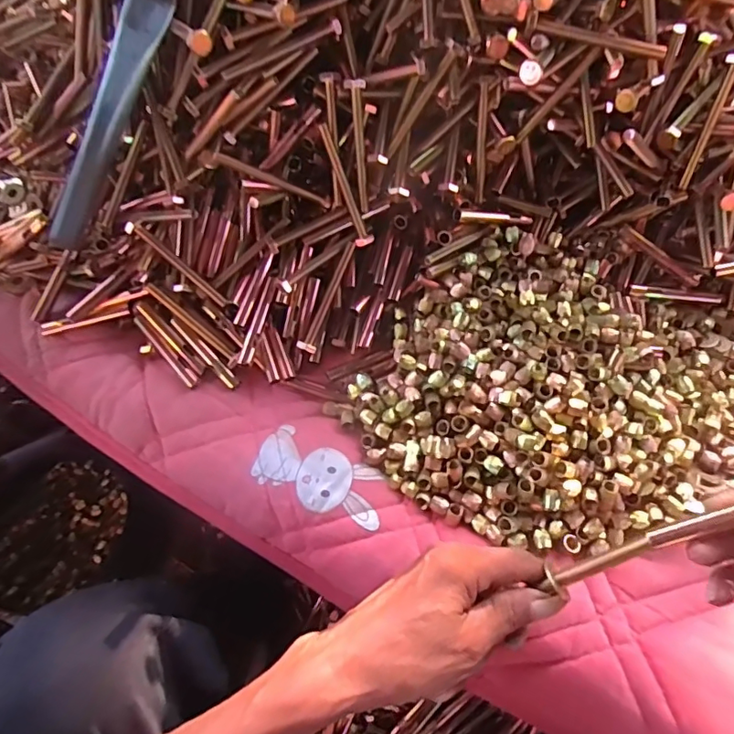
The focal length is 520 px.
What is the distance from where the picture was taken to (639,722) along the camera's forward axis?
326 millimetres

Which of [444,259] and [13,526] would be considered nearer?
[444,259]

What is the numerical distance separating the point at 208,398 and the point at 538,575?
29.3cm

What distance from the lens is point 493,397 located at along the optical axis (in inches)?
15.62

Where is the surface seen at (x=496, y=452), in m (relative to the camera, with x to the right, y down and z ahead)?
(0.097, 0.062, 0.384)

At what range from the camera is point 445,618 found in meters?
0.284

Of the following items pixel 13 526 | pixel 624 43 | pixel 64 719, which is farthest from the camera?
pixel 13 526

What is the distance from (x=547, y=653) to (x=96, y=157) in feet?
1.639

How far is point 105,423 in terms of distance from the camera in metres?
0.471

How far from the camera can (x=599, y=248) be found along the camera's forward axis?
0.458m

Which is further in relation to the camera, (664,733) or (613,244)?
(613,244)

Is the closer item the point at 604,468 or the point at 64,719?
the point at 64,719

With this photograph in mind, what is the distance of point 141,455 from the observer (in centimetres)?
46.3

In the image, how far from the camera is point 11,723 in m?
0.307

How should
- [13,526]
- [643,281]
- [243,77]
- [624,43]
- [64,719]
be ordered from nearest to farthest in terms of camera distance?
[64,719]
[624,43]
[243,77]
[643,281]
[13,526]

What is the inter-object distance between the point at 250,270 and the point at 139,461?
193mm

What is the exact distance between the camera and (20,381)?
0.496 metres

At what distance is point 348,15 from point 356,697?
0.486m

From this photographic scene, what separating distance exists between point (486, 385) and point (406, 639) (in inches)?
7.48

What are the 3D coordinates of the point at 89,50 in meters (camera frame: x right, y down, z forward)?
(-0.250, -0.286, 0.460)

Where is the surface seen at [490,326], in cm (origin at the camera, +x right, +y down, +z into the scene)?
(10.3, -3.4, 42.4)

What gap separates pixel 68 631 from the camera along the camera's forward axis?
331 mm

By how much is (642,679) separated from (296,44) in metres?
0.524
